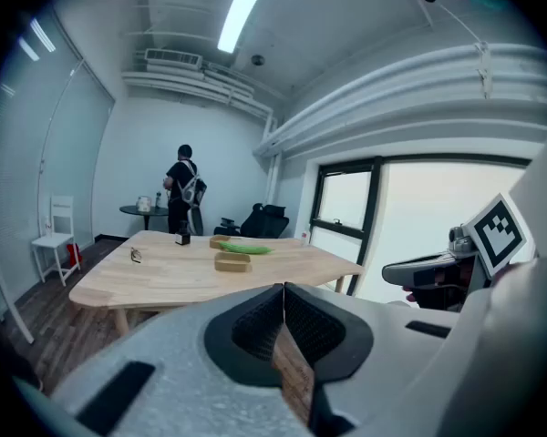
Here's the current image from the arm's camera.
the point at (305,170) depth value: 1904 millimeters
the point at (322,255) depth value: 967 millimeters
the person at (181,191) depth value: 1467 millimeters
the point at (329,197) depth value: 1884 millimeters
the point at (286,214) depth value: 2195 millimeters
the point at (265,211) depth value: 1908 millimeters
